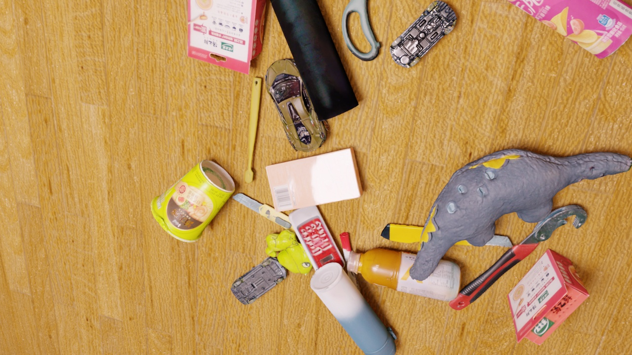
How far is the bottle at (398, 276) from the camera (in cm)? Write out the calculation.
Edges: (347, 261), (460, 284)
True span parallel to the image plane: about 19.8 cm
Span in the image = sqrt((460 - 347)^2 + (284 - 261)^2) = 115 px
Focal length: about 450 px
Distance from the camera = focal length * true span / span in the image = 450 * 19.8 / 115 = 77.5 cm
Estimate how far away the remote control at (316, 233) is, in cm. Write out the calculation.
Edges: (311, 206), (343, 266)
True span parallel to the image plane: about 12.2 cm
Span in the image = sqrt((343 - 311)^2 + (266 - 206)^2) = 68 px
Distance from the camera = focal length * true span / span in the image = 450 * 12.2 / 68 = 80.7 cm
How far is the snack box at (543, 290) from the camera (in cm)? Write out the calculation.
Edges: (578, 275), (516, 340)
True span parallel to the image plane: about 13.9 cm
Span in the image = sqrt((578 - 516)^2 + (340 - 275)^2) = 90 px
Distance from the camera = focal length * true span / span in the image = 450 * 13.9 / 90 = 69.5 cm
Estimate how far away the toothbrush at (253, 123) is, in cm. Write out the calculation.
Edges: (257, 77), (247, 183)
True span parallel to the image plane: about 18.6 cm
Span in the image = sqrt((257 - 247)^2 + (183 - 77)^2) = 106 px
Distance from the camera = focal length * true span / span in the image = 450 * 18.6 / 106 = 79.0 cm
